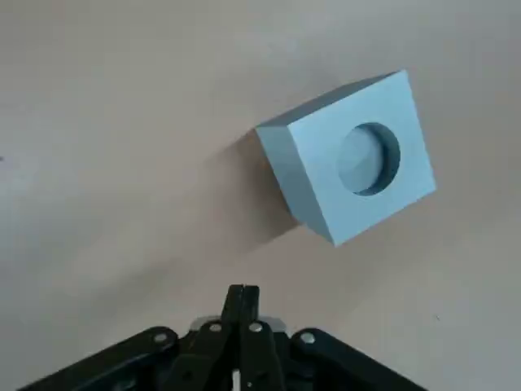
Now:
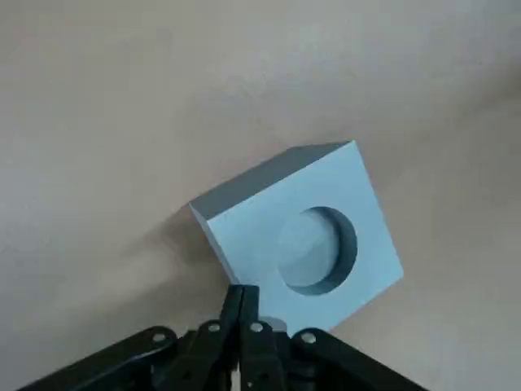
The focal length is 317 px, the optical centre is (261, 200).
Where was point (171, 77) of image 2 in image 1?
[244, 18]
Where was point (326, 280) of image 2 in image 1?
[373, 187]
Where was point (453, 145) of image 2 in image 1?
[487, 90]
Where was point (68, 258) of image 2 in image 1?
[159, 169]
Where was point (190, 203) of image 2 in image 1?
[257, 127]
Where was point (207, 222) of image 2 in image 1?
[288, 127]
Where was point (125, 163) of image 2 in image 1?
[205, 91]
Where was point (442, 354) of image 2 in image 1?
[460, 282]
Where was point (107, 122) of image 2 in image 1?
[192, 55]
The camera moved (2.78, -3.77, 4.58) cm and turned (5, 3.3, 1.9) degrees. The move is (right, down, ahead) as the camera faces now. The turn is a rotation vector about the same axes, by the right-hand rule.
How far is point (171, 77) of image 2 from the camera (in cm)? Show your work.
Match in image 1: (244, 18)
Lens distortion: small
Corrected for the turn = (244, 18) rotated by (-5, -3.3, -1.9) degrees = (221, 53)
Disparity in x = 221 - 171 = 50 px
Pixels from centre = 221 - 261 = -40 px
Depth = (focal length · move right - pixels from centre · move ahead) / disparity = (317 · 2.78 - (-40) · 4.58) / 50 = (881.26 - (-183.2)) / 50 = 1064.46 / 50 = 21.3 cm
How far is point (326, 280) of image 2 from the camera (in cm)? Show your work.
Match in image 1: (373, 187)
Lens distortion: small
Corrected for the turn = (373, 187) rotated by (-5, -3.3, -1.9) degrees = (353, 211)
Disparity in y = 211 - 280 = -69 px
Pixels from centre = 211 - 200 = 11 px
Depth = (focal length · move down - pixels from centre · move ahead) / disparity = (317 · (-3.77) - 11 · 4.58) / (-69) = (-1195.09 - 50.38) / (-69) = -1245.47 / (-69) = 18.1 cm
